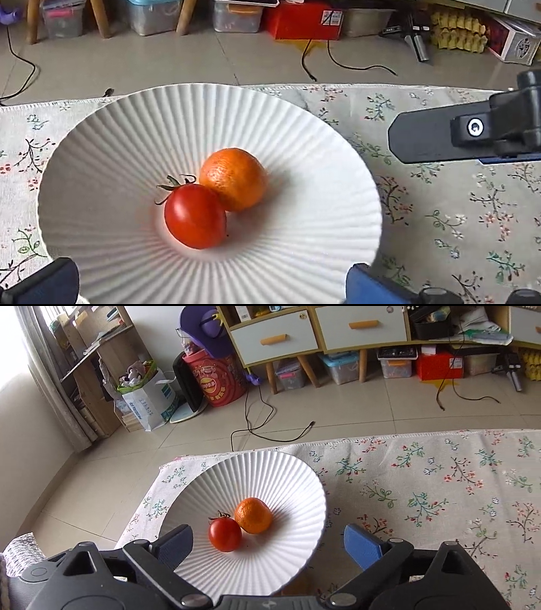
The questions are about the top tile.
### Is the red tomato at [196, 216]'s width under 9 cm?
Yes

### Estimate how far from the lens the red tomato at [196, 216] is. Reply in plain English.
Roughly 23.7 cm.

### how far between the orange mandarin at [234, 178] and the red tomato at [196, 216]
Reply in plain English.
roughly 3.5 cm

